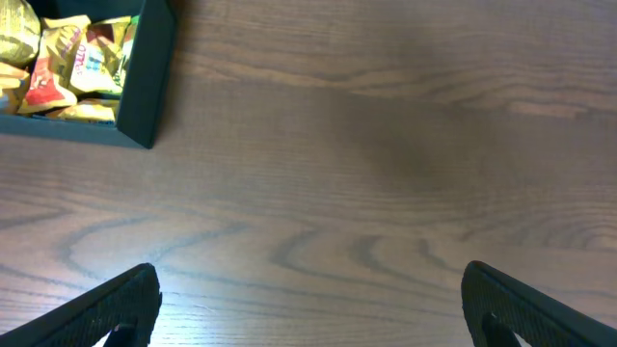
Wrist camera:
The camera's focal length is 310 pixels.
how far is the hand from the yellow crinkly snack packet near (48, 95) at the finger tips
Looks like 0.384 meters.
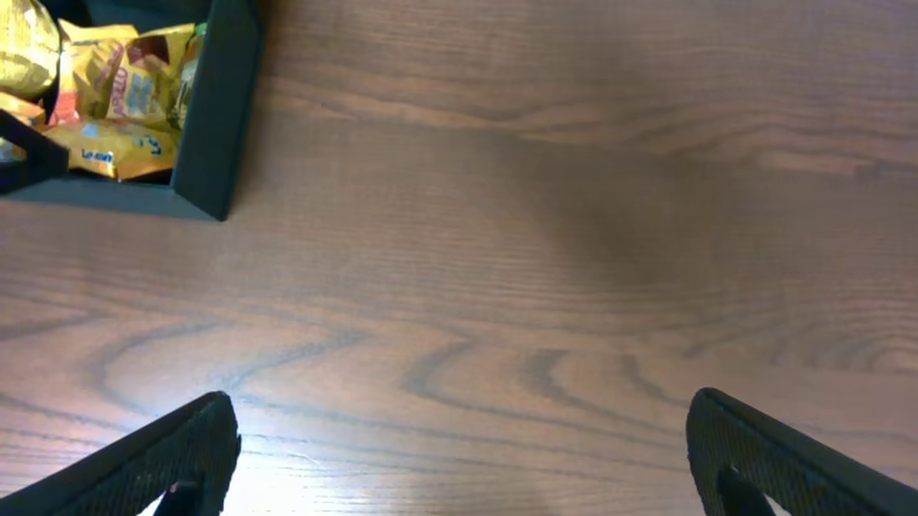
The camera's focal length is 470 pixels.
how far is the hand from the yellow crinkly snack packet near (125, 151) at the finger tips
Looks like 0.311 meters.
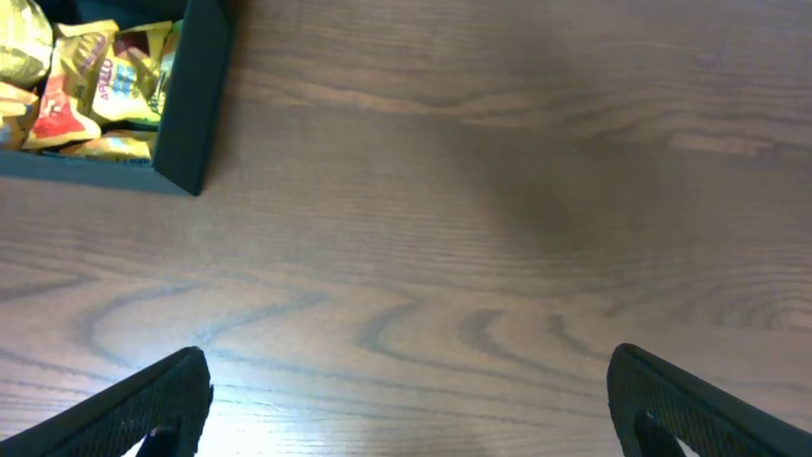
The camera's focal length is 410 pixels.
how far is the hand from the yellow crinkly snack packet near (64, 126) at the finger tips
Looks like 0.384 meters.
